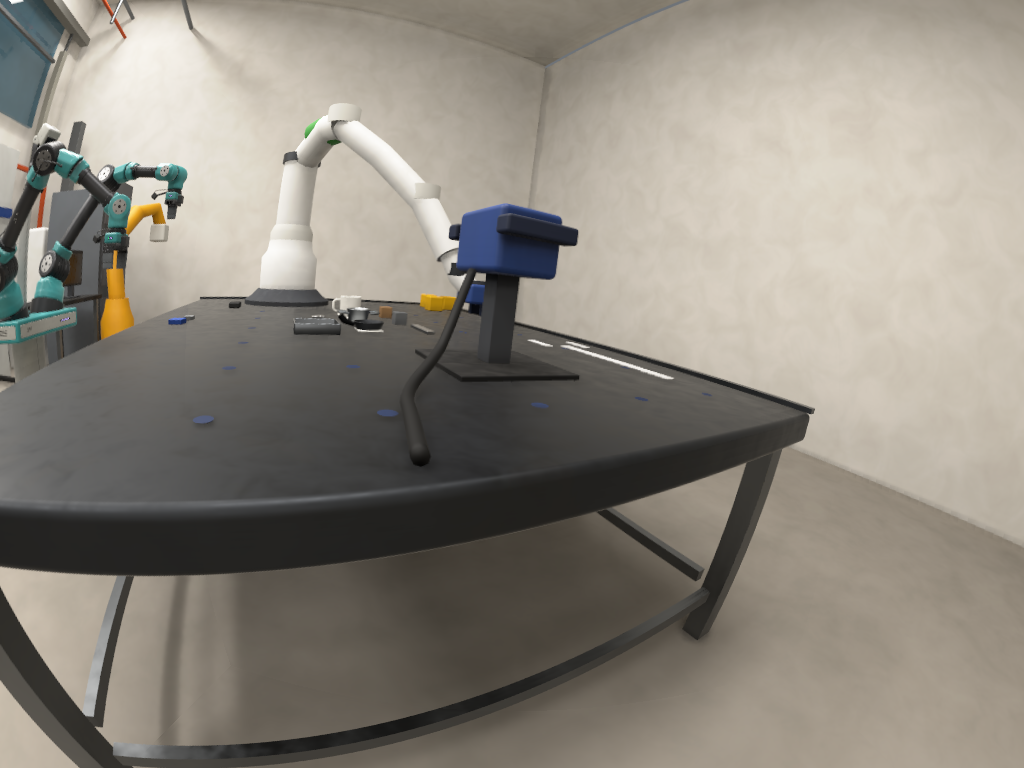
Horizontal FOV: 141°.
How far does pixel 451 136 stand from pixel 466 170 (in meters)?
0.607

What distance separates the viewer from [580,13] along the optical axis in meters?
4.189

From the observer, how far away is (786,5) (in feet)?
7.733

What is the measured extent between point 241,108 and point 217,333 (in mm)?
5378

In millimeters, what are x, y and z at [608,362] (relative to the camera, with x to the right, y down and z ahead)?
(305, -68, 1292)

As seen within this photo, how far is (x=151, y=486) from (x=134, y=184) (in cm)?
628.0

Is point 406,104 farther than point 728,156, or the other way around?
point 406,104

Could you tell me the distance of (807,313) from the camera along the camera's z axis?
2.966 meters

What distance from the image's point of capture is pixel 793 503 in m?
2.066

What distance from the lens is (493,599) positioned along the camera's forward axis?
48.85 inches

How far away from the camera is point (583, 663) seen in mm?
767

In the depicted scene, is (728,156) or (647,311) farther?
(647,311)

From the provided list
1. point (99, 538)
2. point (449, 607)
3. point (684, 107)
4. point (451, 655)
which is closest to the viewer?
point (99, 538)

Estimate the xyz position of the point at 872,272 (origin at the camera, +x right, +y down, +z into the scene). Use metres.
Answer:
(2.919, -0.903, 2.396)

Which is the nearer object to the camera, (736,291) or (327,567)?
(327,567)

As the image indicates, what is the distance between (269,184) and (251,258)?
1.040 m

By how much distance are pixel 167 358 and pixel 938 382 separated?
4.157 meters

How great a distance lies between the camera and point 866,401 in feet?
8.247

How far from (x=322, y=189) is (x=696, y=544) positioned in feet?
19.129

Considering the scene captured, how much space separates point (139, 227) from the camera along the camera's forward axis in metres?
3.667

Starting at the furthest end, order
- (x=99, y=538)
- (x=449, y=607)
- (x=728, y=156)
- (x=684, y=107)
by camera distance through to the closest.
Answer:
(x=684, y=107) > (x=728, y=156) > (x=449, y=607) > (x=99, y=538)

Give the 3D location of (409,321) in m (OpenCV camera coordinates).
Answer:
(-0.452, -0.276, 1.786)

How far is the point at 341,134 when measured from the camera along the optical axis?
1.744 metres
